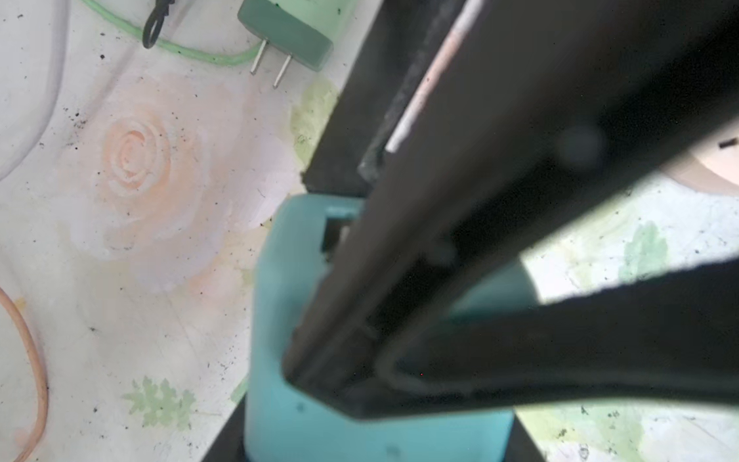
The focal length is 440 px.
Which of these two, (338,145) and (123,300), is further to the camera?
(123,300)

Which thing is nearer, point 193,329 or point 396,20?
point 396,20

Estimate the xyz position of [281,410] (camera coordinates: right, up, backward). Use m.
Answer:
(-0.013, -0.025, -0.072)

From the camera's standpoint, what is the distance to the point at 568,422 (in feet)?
0.706

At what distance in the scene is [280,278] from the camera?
0.219 feet

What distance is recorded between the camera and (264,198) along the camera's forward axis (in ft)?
0.701

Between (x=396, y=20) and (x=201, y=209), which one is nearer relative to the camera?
(x=396, y=20)

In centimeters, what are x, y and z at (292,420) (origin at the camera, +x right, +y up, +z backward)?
(-1.2, -2.6, -7.2)

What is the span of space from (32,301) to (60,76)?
0.105 metres

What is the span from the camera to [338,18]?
0.587 feet

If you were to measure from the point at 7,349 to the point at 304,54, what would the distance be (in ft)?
0.652

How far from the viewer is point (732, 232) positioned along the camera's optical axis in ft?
0.666

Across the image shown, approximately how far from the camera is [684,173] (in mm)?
190

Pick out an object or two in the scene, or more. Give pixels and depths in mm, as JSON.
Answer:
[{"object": "teal plug", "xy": [361, 452], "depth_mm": 73}]

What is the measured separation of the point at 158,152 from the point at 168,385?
0.104 metres

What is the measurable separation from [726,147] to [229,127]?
212mm

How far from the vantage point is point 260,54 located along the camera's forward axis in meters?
0.206

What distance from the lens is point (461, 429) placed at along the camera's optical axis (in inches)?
2.85
